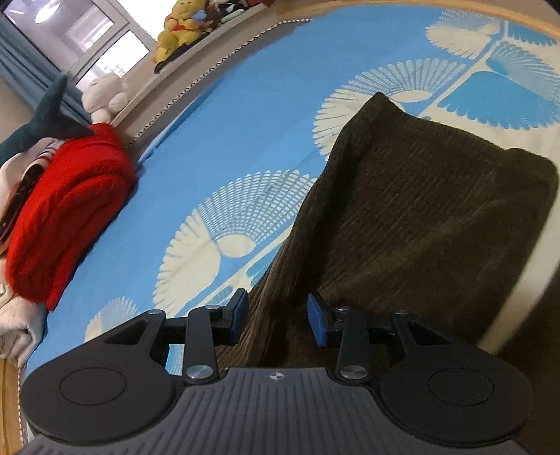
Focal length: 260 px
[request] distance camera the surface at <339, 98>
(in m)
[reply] 0.354
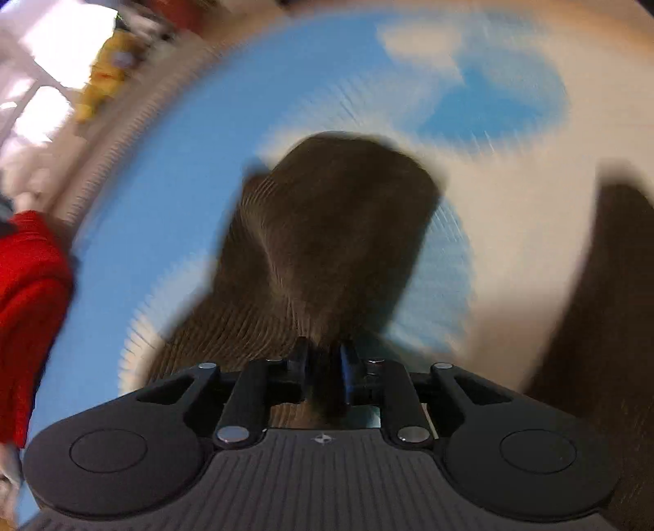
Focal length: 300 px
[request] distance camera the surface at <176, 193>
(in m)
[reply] 0.468
